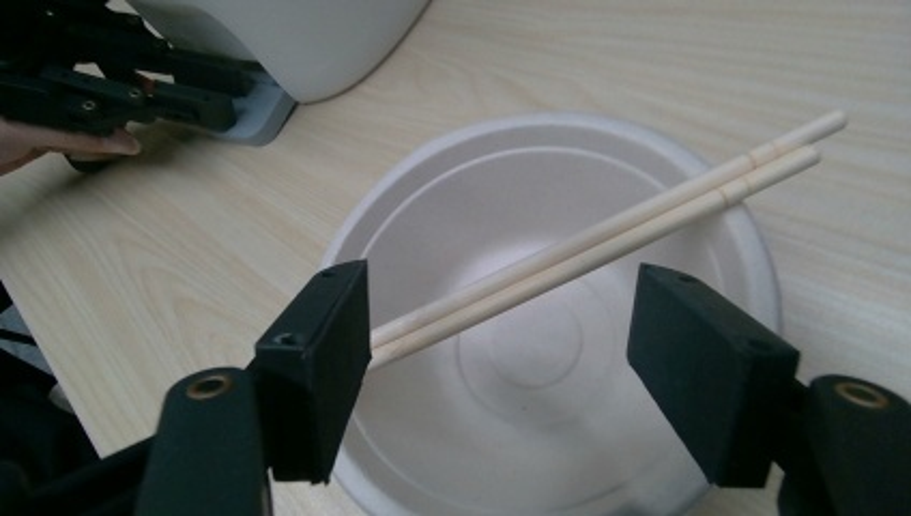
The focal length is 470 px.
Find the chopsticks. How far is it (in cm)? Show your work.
Location: (600, 244)
Edges: (600, 224), (616, 259)
Span in pixels = √((616 − 600)² + (259 − 224)²) = 38 px
Real span ≈ 1.0 cm
Depth = focal length × real span ÷ span in pixels = 470 × 1.0 ÷ 38 = 12.4 cm
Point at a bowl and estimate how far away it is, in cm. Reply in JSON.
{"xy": [516, 428], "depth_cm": 15.4}
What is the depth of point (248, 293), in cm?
22.7
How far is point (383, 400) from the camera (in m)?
0.153
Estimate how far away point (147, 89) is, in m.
0.294
